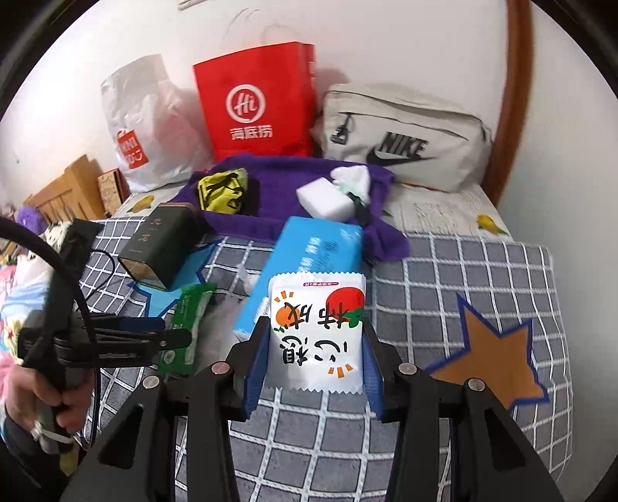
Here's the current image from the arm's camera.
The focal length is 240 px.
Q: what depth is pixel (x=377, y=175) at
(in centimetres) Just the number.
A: 39.3
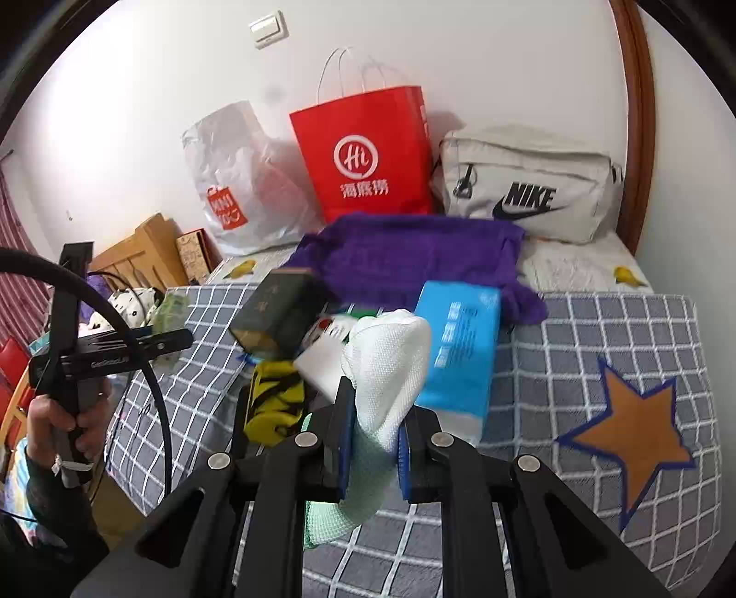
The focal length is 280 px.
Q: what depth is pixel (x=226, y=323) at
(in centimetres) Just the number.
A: 43.4
